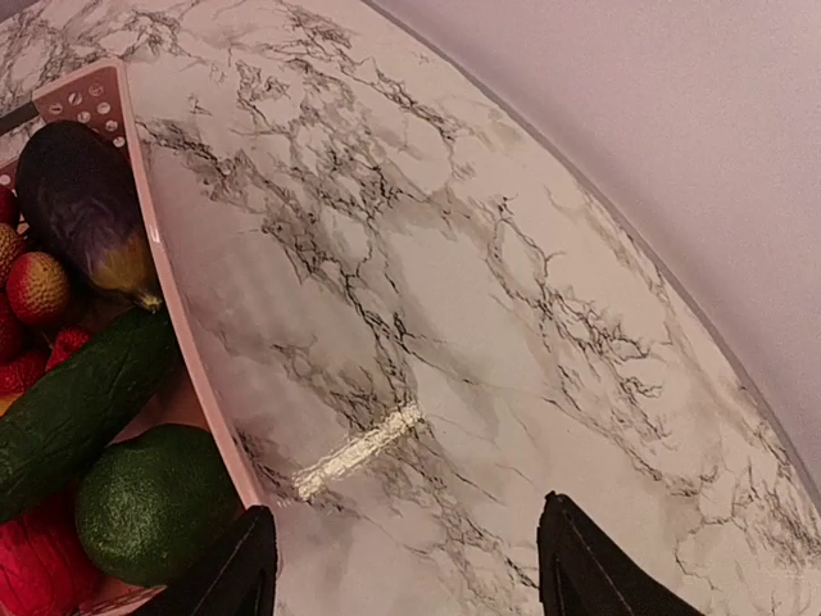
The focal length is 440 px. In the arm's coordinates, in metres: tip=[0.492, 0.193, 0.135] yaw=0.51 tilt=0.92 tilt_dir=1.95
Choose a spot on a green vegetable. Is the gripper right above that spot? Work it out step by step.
Green vegetable: pixel (158, 499)
Going straight down, the gripper lands at: (363, 516)
Offset right in the image ≈ -0.082 m
Offset up in the image ≈ 0.001 m
Image right, in the arm's axes = (cos(yaw), sin(yaw)) = (cos(0.51), sin(0.51)) = (0.873, 0.488)
Image up, in the arm's axes = (-sin(yaw), cos(yaw)) = (-0.488, 0.873)
Move = offset right * image right + offset up * image up = -0.082 * (0.873, 0.488) + 0.001 * (-0.488, 0.873) = (-0.072, -0.039) m
Target = tip + move = (0.492, 0.193) + (-0.072, -0.039) = (0.420, 0.154) m
Distance to move = sqrt((-0.072)^2 + (-0.039)^2) = 0.082 m
Lined up (within 0.02 m)? 0.082 >= 0.02, so no
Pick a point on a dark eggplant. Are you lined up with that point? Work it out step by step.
Dark eggplant: pixel (75, 186)
Going straight down, the gripper lands at: (363, 516)
Offset right in the image ≈ -0.160 m
Offset up in the image ≈ 0.141 m
Image right, in the arm's axes = (cos(yaw), sin(yaw)) = (cos(0.51), sin(0.51)) = (0.873, 0.488)
Image up, in the arm's axes = (-sin(yaw), cos(yaw)) = (-0.488, 0.873)
Move = offset right * image right + offset up * image up = -0.160 * (0.873, 0.488) + 0.141 * (-0.488, 0.873) = (-0.208, 0.045) m
Target = tip + move = (0.492, 0.193) + (-0.208, 0.045) = (0.284, 0.238) m
Distance to move = sqrt((-0.208)^2 + 0.045^2) = 0.213 m
Lined up (within 0.02 m)? 0.213 >= 0.02, so no
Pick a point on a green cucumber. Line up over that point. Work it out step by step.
Green cucumber: pixel (60, 424)
Going straight down, the gripper lands at: (363, 516)
Offset right in the image ≈ -0.123 m
Offset up in the image ≈ 0.023 m
Image right, in the arm's axes = (cos(yaw), sin(yaw)) = (cos(0.51), sin(0.51)) = (0.873, 0.488)
Image up, in the arm's axes = (-sin(yaw), cos(yaw)) = (-0.488, 0.873)
Move = offset right * image right + offset up * image up = -0.123 * (0.873, 0.488) + 0.023 * (-0.488, 0.873) = (-0.119, -0.040) m
Target = tip + move = (0.492, 0.193) + (-0.119, -0.040) = (0.373, 0.153) m
Distance to move = sqrt((-0.119)^2 + (-0.040)^2) = 0.126 m
Lined up already (within 0.02 m)? 0.126 >= 0.02, so no
